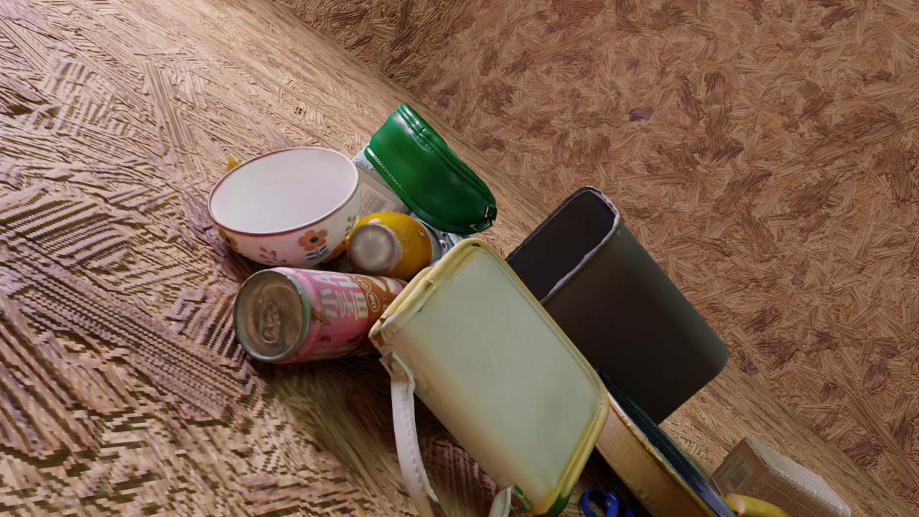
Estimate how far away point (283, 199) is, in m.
0.481
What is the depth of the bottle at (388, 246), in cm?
59.0
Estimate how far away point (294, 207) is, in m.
0.585
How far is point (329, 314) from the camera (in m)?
0.417
